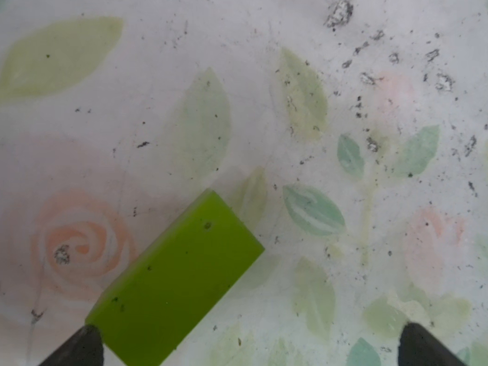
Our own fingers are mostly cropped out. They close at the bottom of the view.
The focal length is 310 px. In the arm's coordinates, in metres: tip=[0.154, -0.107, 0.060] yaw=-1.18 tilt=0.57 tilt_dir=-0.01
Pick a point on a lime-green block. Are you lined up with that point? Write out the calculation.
Lime-green block: pixel (176, 284)
Where the gripper would land: (222, 290)
Gap right in the picture ≈ -0.021 m
Gap up in the picture ≈ 0.013 m
Picture right, in the arm's axes = (cos(yaw), sin(yaw)) = (cos(-1.18), sin(-1.18)) = (0.381, -0.925)
Picture up, in the arm's axes = (-sin(yaw), cos(yaw)) = (0.925, 0.381)
Move = gap right * picture right + gap up * picture up = -0.021 * (0.381, -0.925) + 0.013 * (0.925, 0.381) = (0.004, 0.024) m
Goal = tip + move = (0.154, -0.107) + (0.004, 0.024) = (0.158, -0.083) m
Length of the move = sqrt(0.004^2 + 0.024^2) = 0.024 m
Lined up (within 0.02 m)? 0.024 >= 0.02, so no
